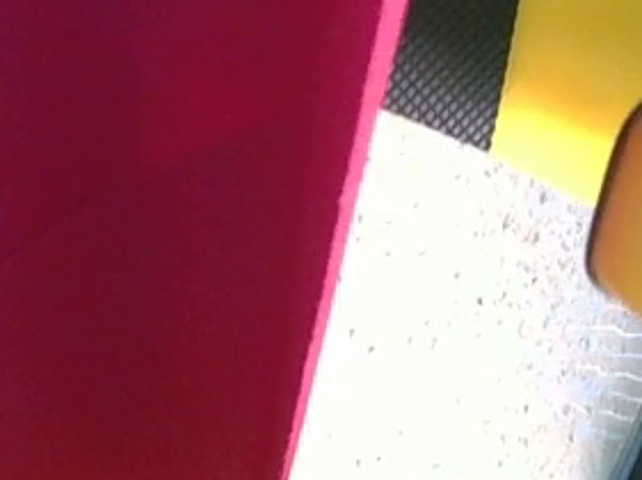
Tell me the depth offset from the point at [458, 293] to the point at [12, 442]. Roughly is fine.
-4 inches.
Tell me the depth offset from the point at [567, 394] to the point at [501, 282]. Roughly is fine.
-3 inches.
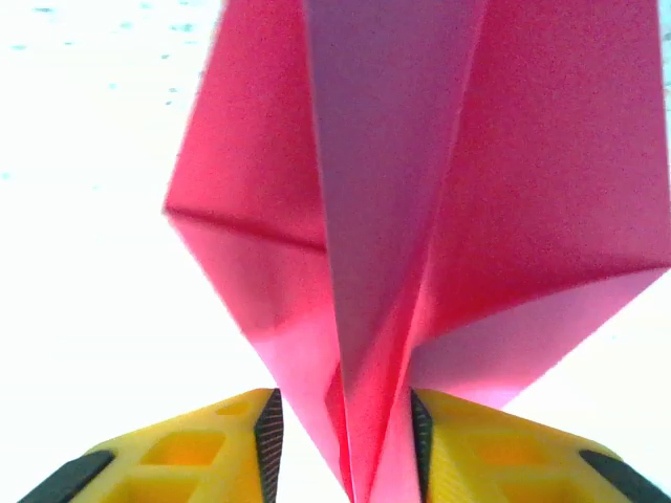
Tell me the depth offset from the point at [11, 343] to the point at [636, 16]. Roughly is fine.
-2 inches.
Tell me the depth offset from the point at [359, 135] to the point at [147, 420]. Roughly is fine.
2 inches.
